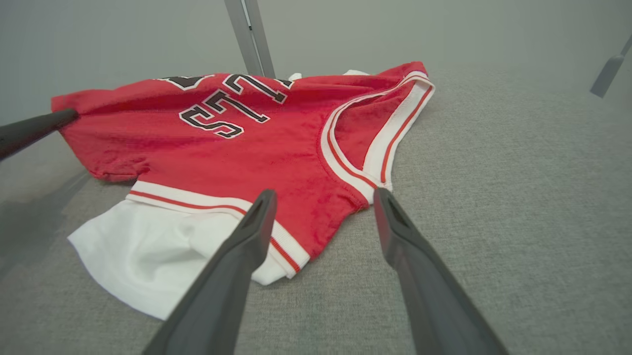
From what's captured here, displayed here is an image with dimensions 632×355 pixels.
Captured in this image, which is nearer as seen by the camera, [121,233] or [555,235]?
[555,235]

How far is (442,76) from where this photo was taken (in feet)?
1.05

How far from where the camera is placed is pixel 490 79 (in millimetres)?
302

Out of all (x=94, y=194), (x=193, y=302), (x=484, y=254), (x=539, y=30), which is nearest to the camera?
(x=193, y=302)

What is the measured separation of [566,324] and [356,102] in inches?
8.46

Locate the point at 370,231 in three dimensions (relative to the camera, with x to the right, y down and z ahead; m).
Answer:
(0.037, 0.037, 0.163)

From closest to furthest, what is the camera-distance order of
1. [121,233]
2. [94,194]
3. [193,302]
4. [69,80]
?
[193,302], [121,233], [94,194], [69,80]

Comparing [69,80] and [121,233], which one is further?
[69,80]

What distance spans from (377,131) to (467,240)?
0.12 metres

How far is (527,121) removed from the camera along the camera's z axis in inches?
9.03

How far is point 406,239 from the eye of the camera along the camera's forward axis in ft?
0.26

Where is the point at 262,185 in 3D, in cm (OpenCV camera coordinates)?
(-4.2, 0.7, 19.7)

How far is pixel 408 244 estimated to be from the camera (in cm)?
7.7

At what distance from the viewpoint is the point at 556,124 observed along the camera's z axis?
22.2cm

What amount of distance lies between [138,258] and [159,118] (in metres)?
0.15

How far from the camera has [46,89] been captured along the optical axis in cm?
70.1

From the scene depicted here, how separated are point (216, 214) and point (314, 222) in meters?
0.07

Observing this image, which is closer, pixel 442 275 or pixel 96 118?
pixel 442 275

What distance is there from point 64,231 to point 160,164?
93 mm

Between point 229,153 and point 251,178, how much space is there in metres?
0.04

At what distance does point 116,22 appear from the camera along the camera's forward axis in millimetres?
582

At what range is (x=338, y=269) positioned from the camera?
148mm

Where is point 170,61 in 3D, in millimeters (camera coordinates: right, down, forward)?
(-392, -311, 650)
